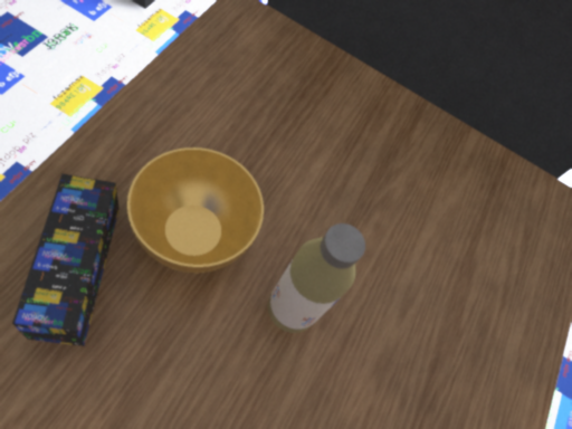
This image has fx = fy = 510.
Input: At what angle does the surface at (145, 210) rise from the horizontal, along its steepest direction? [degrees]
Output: 53
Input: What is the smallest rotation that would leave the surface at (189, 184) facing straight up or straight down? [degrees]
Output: 48
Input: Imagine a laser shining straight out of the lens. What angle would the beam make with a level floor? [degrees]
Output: 60
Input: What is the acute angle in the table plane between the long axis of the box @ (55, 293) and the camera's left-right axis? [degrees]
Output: 86
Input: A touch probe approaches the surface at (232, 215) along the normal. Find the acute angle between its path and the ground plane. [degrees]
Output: 46
